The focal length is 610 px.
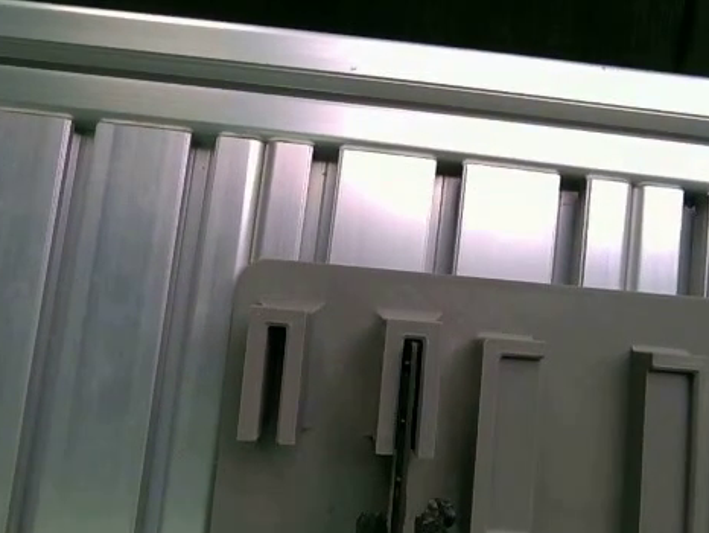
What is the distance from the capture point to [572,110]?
191 millimetres

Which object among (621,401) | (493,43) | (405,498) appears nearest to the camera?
(405,498)

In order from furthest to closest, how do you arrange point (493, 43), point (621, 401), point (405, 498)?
point (493, 43) > point (621, 401) > point (405, 498)

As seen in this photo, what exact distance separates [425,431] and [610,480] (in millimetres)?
65

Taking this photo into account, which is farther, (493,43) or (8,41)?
(493,43)

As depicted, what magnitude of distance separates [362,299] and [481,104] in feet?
0.237

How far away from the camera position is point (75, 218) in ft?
0.604

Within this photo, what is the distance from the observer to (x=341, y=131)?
7.40 inches

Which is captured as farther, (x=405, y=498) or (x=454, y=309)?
(x=454, y=309)

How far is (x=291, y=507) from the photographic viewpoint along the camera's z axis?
17.7 cm

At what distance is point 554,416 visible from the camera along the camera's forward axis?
0.179 metres

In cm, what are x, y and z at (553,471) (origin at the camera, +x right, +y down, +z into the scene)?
(5.8, 6.0, 17.9)

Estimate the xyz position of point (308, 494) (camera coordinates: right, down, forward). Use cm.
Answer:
(-1.4, 6.7, 17.7)

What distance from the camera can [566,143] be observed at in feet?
0.625

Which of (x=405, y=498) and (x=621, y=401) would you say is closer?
(x=405, y=498)

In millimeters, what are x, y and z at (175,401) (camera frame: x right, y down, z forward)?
(-54, 41, 181)

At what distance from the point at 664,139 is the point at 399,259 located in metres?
0.093

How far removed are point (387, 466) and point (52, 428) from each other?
101 millimetres

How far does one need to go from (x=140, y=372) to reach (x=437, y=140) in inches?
4.55

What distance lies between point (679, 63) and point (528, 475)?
41.22 inches

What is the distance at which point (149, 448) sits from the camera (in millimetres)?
180

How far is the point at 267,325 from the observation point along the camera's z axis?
15.8cm

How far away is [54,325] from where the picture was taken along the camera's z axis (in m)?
0.181
